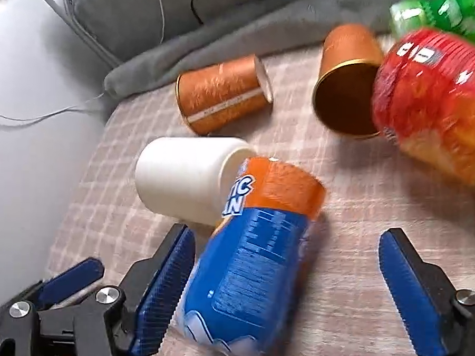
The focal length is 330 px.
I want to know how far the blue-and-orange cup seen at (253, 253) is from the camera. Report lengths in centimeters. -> 17.5 cm.
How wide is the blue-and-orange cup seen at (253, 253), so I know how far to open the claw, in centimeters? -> The blue-and-orange cup seen at (253, 253): about 5.8 cm.
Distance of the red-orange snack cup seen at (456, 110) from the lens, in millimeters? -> The camera is 148 mm from the red-orange snack cup seen at (456, 110).
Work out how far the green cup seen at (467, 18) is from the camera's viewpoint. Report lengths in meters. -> It's 0.202 m away.
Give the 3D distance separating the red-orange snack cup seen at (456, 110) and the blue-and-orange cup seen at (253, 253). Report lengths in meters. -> 0.133 m or so.
